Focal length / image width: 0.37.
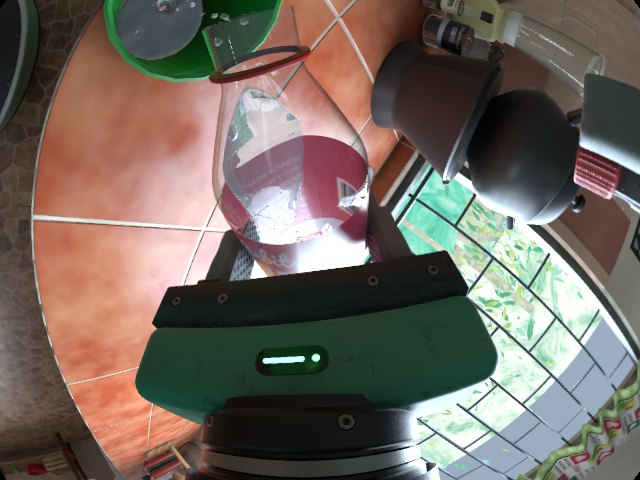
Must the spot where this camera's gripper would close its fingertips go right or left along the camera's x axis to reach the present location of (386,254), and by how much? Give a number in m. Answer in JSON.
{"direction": "right", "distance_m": 0.038}

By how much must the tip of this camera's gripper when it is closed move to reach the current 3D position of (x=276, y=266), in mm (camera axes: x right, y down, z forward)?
(-11, 35, -56)

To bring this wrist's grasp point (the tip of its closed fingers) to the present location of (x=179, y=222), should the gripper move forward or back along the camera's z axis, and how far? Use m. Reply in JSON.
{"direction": "forward", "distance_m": 0.065}

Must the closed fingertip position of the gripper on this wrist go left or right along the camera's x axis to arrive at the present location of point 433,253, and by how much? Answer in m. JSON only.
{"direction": "right", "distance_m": 0.049}

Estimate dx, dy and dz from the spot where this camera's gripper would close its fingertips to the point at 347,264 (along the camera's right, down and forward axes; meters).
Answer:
(0.023, 0.035, -0.042)

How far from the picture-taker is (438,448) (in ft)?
10.67

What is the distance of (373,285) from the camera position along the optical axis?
0.233 feet

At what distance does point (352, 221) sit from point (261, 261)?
0.155ft

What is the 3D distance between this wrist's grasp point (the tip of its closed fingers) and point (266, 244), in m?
0.08

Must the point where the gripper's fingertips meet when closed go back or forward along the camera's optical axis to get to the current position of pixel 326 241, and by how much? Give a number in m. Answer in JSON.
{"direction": "back", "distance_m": 0.070}

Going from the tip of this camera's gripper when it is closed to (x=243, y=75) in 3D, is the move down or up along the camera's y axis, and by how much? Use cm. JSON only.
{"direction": "up", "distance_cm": 2.1}

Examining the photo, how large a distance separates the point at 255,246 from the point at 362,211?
1.85 inches

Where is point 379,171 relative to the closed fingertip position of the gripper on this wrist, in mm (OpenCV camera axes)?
(155, -146, 393)

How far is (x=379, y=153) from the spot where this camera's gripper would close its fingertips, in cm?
40.0

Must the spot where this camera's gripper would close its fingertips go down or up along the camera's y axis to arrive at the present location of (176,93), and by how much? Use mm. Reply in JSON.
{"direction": "up", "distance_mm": 96}

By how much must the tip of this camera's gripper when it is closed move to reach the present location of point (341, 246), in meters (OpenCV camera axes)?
(0.019, 0.025, -0.061)

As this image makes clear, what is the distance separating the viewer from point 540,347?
2620 mm

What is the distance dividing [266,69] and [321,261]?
0.255 feet

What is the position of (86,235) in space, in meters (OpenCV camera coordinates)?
(-0.212, -0.004, 0.142)

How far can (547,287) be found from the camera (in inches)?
105.35
